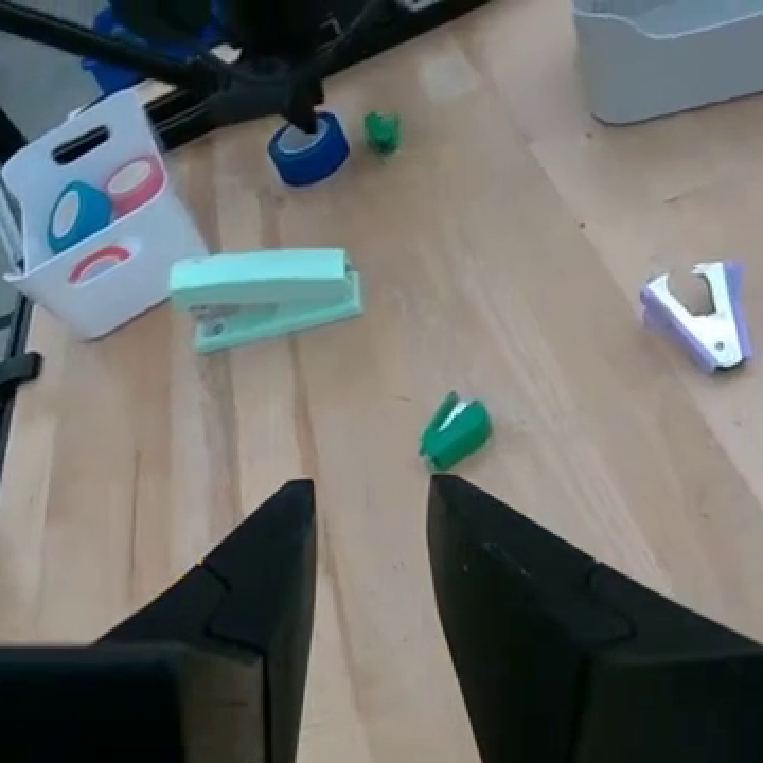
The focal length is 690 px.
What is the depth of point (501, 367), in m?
0.375
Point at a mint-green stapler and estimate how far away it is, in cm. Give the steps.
Location: (259, 295)
Endpoints: (182, 308), (358, 280)
Span in pixels = √((358 - 182)² + (308 - 280)²) = 178 px
True span ≈ 11.3 cm
Depth = focal length × true span / span in pixels = 690 × 11.3 / 178 = 43.8 cm
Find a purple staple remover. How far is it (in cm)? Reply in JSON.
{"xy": [711, 335], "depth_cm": 32.3}
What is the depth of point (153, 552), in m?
0.394
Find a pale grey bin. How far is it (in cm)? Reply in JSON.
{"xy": [672, 54], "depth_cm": 39.8}
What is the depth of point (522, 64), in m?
0.529
